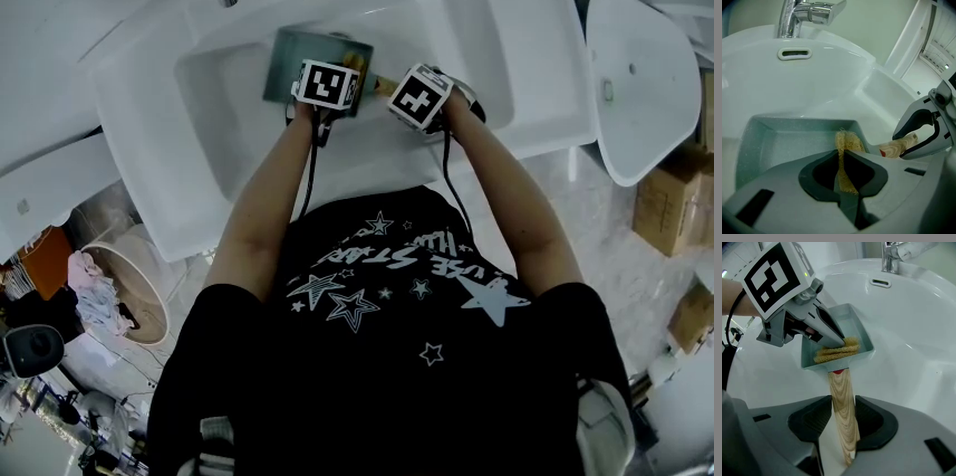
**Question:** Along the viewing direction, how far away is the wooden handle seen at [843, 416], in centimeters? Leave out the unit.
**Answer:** 9.9

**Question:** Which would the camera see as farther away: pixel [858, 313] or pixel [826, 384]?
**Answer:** pixel [858, 313]

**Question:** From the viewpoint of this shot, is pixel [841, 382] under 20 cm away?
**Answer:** Yes.

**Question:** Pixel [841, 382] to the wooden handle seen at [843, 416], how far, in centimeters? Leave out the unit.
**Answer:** 5.8

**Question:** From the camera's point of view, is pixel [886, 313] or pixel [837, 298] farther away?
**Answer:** pixel [837, 298]

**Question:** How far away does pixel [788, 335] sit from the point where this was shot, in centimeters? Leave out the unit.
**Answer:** 11.6

